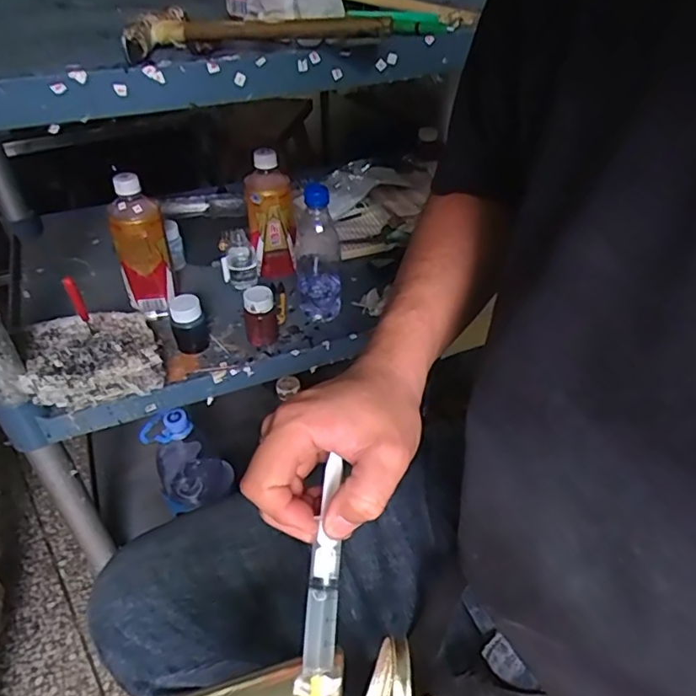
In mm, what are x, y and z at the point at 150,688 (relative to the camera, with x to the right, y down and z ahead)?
(-180, 310, 515)

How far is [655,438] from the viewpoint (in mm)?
256

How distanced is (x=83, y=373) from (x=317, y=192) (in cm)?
33.1

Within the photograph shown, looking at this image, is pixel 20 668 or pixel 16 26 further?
pixel 20 668

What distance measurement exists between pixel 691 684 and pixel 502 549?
9.5cm

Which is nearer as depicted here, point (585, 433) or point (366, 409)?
point (585, 433)

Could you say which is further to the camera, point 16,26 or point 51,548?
point 51,548

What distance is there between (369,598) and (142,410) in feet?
1.230

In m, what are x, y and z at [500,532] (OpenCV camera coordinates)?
(0.082, 0.099, 0.303)

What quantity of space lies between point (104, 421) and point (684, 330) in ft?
1.993

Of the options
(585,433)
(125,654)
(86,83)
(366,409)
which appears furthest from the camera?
(125,654)

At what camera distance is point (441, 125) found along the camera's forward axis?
1133mm

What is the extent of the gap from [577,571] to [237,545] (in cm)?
30.6

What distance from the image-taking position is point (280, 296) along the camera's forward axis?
81.8cm

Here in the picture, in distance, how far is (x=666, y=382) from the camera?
0.800 feet

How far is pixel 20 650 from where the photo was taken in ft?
3.017

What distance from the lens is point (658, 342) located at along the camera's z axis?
0.240m

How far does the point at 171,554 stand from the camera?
20.09 inches

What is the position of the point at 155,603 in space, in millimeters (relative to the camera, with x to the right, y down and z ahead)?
(-167, 222, 492)

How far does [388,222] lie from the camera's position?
3.092 feet

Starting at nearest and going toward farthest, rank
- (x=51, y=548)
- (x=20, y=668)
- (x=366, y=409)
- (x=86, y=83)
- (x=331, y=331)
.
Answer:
(x=366, y=409), (x=86, y=83), (x=331, y=331), (x=20, y=668), (x=51, y=548)

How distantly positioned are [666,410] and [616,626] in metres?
0.099

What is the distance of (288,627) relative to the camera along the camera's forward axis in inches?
17.68
